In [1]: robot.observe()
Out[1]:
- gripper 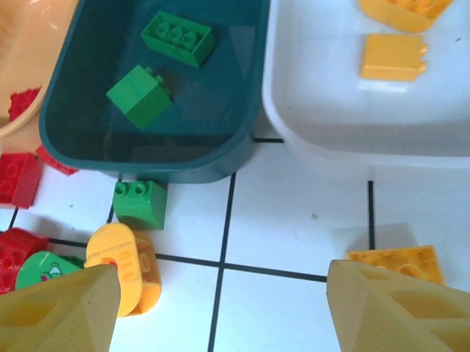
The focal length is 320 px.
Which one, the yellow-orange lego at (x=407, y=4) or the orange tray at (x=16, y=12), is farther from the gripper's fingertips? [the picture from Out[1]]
orange tray

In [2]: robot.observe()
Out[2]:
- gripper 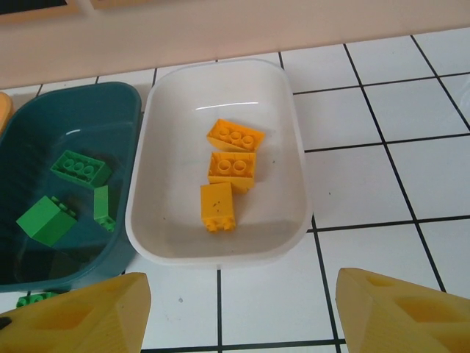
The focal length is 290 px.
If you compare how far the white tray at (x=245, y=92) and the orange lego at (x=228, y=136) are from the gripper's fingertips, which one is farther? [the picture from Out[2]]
white tray

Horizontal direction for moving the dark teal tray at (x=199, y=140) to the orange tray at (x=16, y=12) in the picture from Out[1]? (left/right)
left

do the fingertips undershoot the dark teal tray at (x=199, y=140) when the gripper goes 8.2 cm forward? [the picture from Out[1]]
Yes.

